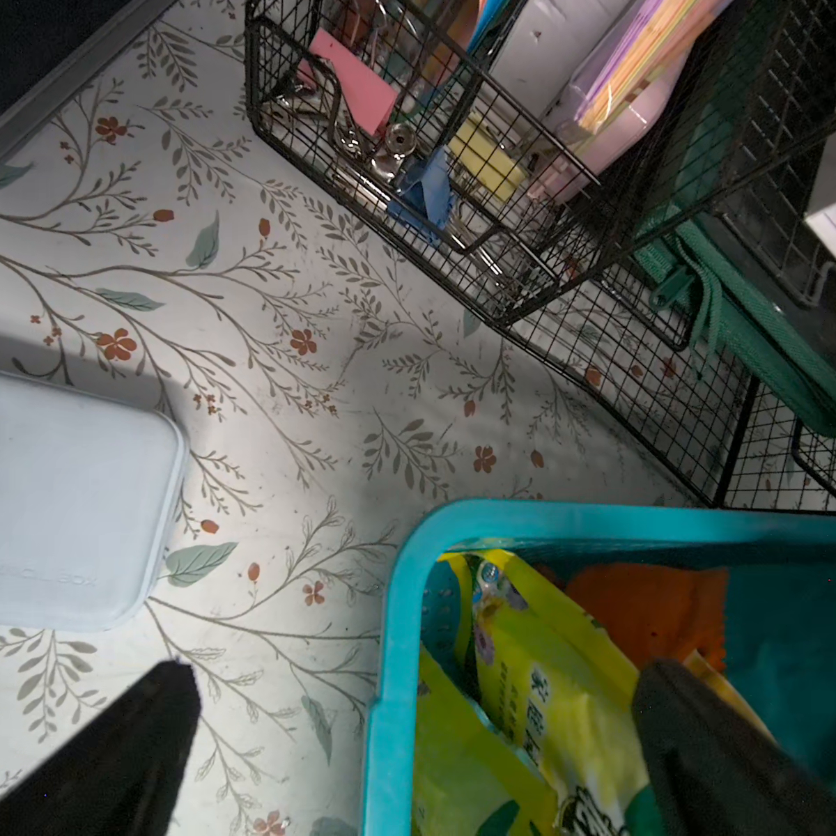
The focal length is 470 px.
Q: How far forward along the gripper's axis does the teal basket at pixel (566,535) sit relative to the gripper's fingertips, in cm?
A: 8.2 cm
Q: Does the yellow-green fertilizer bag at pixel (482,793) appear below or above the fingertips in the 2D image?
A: below
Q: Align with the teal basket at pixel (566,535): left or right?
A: right
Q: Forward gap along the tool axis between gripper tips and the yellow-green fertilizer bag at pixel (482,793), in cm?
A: 2.9 cm
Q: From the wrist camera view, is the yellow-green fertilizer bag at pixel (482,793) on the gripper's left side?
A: no
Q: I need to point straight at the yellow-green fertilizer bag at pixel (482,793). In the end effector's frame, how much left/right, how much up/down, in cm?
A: 2.6 cm to the right, 9.8 cm down
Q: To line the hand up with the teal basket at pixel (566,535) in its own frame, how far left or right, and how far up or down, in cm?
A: 6.1 cm to the right, 3.4 cm down
